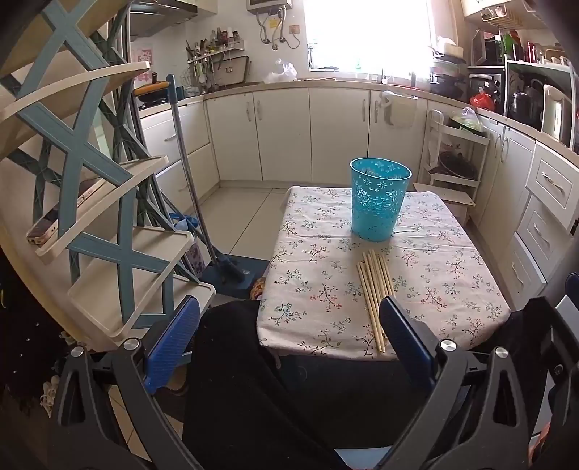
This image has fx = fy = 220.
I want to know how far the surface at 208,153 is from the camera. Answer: It's roughly 149.7 centimeters from the lens.
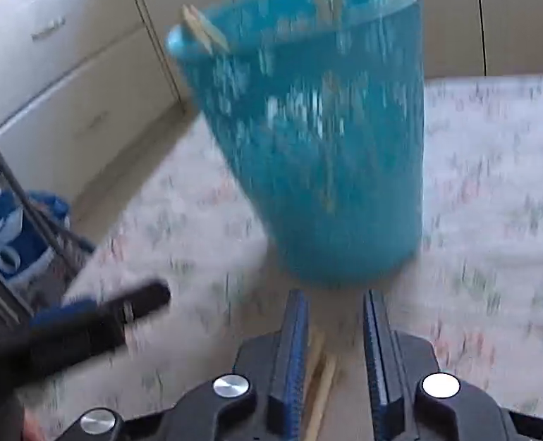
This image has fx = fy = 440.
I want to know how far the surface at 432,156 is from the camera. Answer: It's roughly 32.5 centimeters from the lens.
